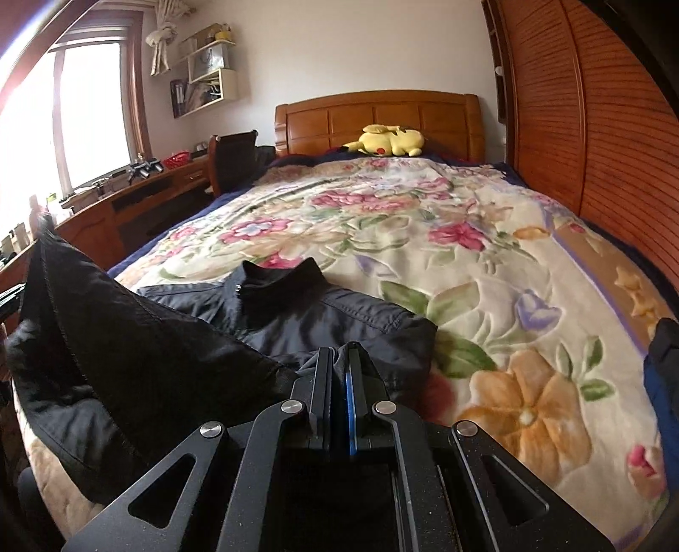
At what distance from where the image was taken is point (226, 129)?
1.673 m

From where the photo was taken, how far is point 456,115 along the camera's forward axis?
1298mm

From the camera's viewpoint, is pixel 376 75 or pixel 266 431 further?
pixel 376 75

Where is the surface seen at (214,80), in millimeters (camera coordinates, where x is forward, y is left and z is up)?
(1315, 918, 1543)

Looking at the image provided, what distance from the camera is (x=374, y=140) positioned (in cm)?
124.5

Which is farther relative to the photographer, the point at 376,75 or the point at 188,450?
the point at 376,75

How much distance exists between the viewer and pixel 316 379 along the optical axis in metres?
0.090

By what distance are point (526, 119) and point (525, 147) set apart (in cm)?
15.4

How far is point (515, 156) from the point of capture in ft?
3.412

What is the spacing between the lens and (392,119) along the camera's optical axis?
4.610 ft

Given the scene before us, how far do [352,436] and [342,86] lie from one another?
1.946 meters

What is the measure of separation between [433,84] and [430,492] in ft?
6.419

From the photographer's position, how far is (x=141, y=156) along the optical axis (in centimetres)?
129.6

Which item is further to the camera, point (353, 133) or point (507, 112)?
point (353, 133)

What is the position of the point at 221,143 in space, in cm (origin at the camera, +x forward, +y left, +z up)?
(103.5, 56.3, 70.2)

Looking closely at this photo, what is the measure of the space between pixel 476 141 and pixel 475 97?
0.334m

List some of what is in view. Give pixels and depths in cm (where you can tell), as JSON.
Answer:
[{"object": "yellow plush toy", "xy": [390, 139], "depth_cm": 122.6}, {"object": "wooden headboard", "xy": [377, 119], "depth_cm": 142.4}, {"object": "dark navy jacket", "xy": [306, 310]}, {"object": "desk", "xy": [127, 203], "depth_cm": 99.5}, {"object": "flowered bedspread", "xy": [446, 237]}]

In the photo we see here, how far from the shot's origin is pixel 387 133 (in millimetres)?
1241
